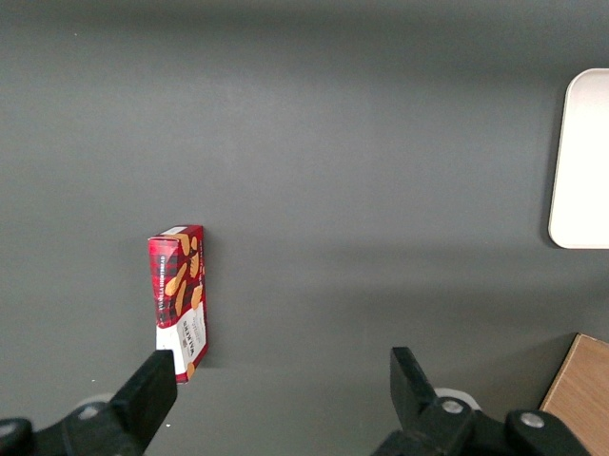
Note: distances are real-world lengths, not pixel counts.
Distance (the spot at pixel (358, 231), the spot at pixel (85, 312)): 433 millimeters
Distance (the spot at pixel (303, 190), the spot at pixel (65, 279)): 382 millimeters
Distance (the spot at pixel (183, 197), the spot at pixel (442, 27)): 433 millimeters
the spot at pixel (65, 279) distance to camera: 552 millimeters
distance from camera to the spot at pixel (358, 231): 548 millimeters
